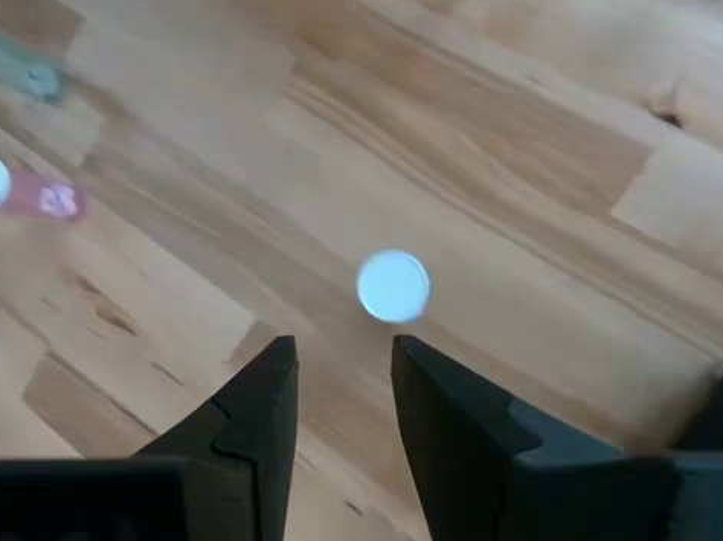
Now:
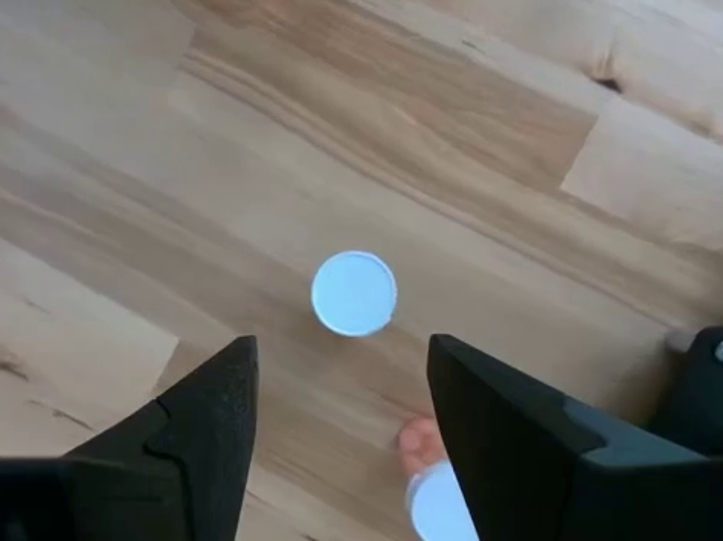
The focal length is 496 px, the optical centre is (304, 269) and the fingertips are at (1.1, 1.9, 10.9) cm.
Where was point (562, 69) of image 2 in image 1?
[622, 104]
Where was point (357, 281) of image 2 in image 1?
[396, 277]
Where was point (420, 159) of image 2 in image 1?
[479, 181]
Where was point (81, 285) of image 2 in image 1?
[184, 265]
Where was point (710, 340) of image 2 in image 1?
out of view
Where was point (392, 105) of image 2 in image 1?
[459, 133]
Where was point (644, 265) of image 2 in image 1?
[693, 294]
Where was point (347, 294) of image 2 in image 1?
[388, 288]
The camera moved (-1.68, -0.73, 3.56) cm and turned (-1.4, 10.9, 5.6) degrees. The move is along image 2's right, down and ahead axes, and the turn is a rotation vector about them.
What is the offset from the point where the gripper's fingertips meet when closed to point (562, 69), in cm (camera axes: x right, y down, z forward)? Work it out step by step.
In image 1: (622, 104)
Lens distortion: small
Corrected for the turn = (622, 104) rotated by (1.4, -10.9, -5.6) degrees = (488, 83)
Parallax in x = 488 - 562 = -74 px
Pixels from centre = 488 - 304 = 184 px
Depth = (focal length * move right - pixels from centre * move ahead) / parallax = (496 * (-1.68) - 184 * 3.56) / (-74) = (-833.28 - 655.04) / (-74) = -1488.32 / (-74) = 20.1 cm
Right of the camera ≈ 10.6 cm
Down from the camera ≈ -8.2 cm
Offset = (right, down, depth) - fingertips = (10.6, -8.2, 20.1) - (1.1, 1.9, 10.9) = (9.5, -10.1, 9.2) cm
Would closing now pinch that exact spot? no
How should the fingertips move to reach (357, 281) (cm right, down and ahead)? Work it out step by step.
In image 1: (396, 277)
Lens distortion: small
Corrected for the turn = (396, 277) rotated by (1.4, -10.9, -5.6) degrees = (300, 261)
Parallax in x = 300 - 357 = -57 px
Pixels from centre = 300 - 304 = -4 px
Depth = (focal length * move right - pixels from centre * move ahead) / parallax = (496 * (-1.68) - (-4) * 3.56) / (-57) = (-833.28 - (-14.24)) / (-57) = -819.04 / (-57) = 14.4 cm
Right of the camera = (x - centre x) * depth / focal length = (357 - 304) * 14.4 / 496 = 1.5 cm
Down from the camera = (y - centre y) * depth / focal length = (281 - 269) * 14.4 / 496 = 0.3 cm
Offset = (right, down, depth) - fingertips = (1.5, 0.3, 14.4) - (1.1, 1.9, 10.9) = (0.4, -1.6, 3.5) cm
Would closing now pinch that exact spot? no
